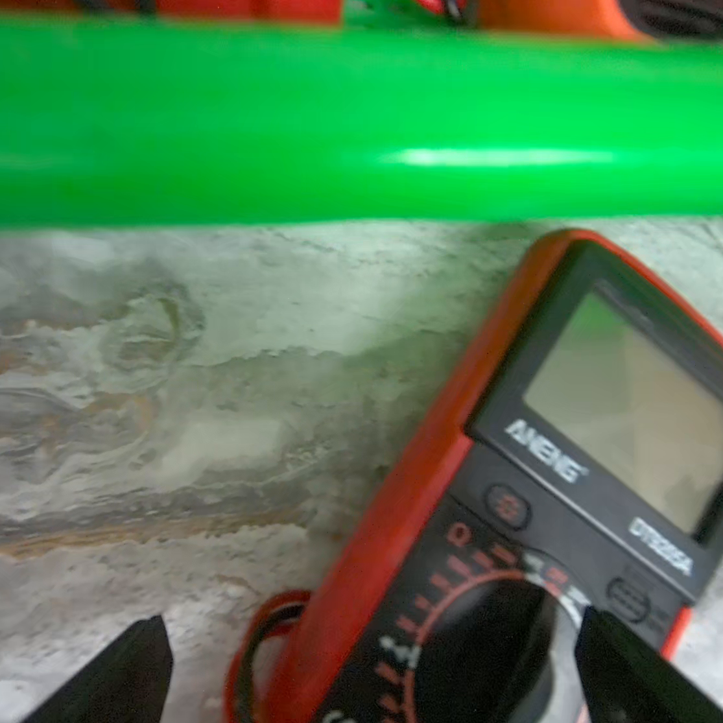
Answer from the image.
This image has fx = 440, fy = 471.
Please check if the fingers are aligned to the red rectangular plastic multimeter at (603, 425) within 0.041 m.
No.
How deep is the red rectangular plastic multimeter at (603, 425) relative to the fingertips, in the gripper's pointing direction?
Roughly 3.2 cm.
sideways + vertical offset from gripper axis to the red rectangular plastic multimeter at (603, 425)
5.8 cm to the right, 3.0 cm up.
